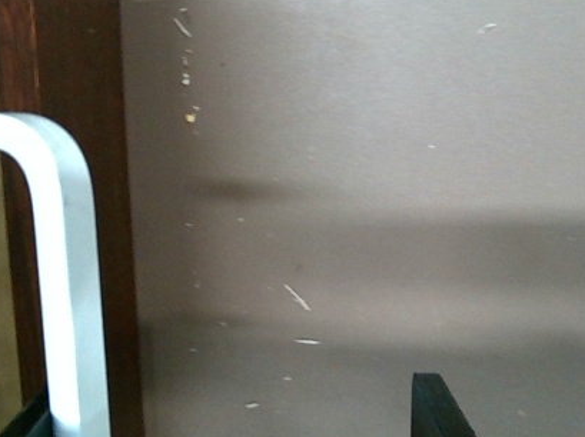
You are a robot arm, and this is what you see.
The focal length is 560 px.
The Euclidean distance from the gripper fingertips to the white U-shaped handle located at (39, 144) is 93 mm.
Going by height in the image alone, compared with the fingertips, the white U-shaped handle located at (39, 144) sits higher.
